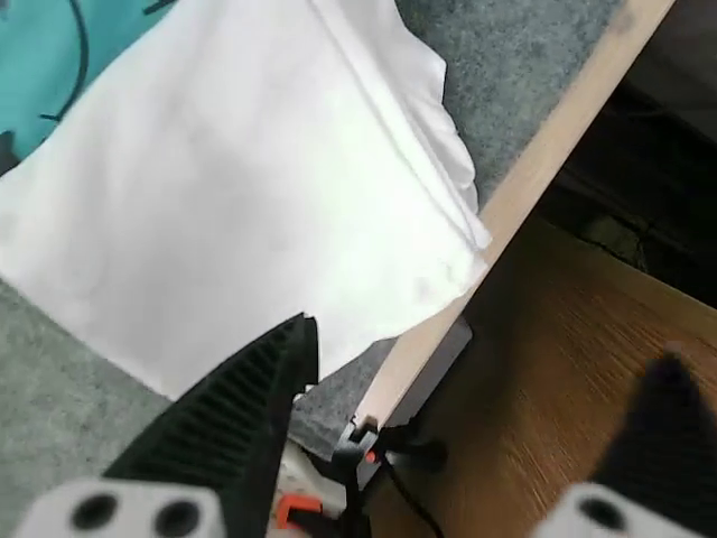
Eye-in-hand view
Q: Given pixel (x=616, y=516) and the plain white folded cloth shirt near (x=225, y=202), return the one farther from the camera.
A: the plain white folded cloth shirt near (x=225, y=202)
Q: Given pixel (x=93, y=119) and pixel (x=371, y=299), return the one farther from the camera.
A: pixel (x=371, y=299)
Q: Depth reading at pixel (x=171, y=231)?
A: 19.4 centimetres
